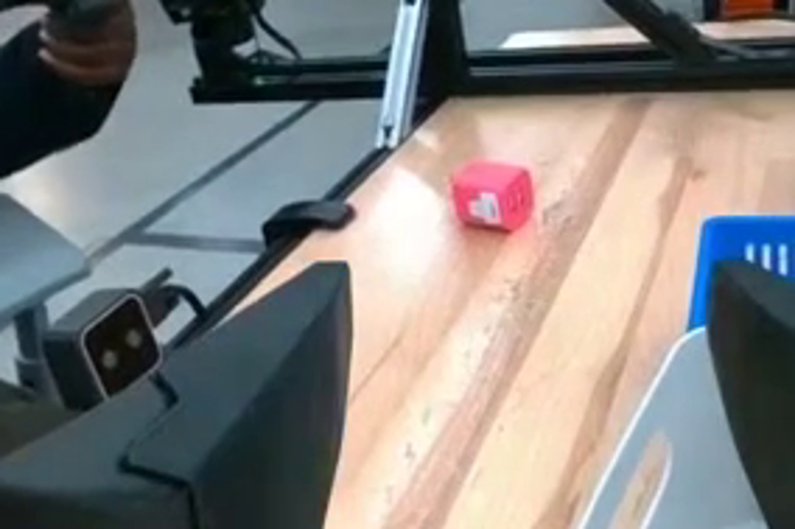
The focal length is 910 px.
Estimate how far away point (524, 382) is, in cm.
40.8
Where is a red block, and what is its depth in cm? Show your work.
Location: (488, 188)
Endpoints: (452, 195), (533, 195)
Apparent span = 533 - 452 = 81 px
Physical span ≈ 4.9 cm
Depth = focal length × physical span / apparent span = 910 × 4.9 / 81 = 55.0 cm
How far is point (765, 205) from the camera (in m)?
0.52
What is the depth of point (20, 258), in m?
0.78
